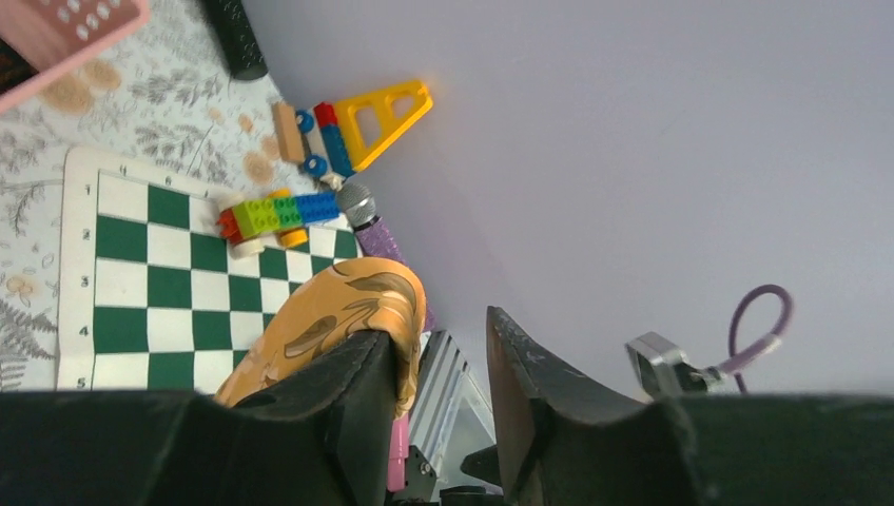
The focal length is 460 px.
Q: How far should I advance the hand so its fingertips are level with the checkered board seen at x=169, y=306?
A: Something like 0.132 m.
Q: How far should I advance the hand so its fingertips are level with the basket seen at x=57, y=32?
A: Something like 0.282 m.
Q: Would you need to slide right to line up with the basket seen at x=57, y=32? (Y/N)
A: N
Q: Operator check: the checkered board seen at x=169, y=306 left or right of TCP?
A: My answer: left.
